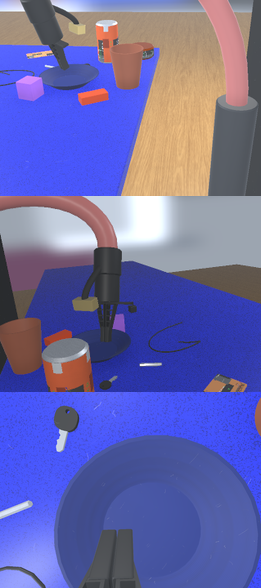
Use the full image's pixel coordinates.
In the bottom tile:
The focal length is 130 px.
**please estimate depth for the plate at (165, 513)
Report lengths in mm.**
121

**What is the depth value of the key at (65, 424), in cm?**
12.1

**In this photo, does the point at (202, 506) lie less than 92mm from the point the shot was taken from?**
no

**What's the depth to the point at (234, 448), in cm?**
11.9

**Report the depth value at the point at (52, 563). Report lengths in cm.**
13.4

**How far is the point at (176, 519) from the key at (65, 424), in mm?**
135

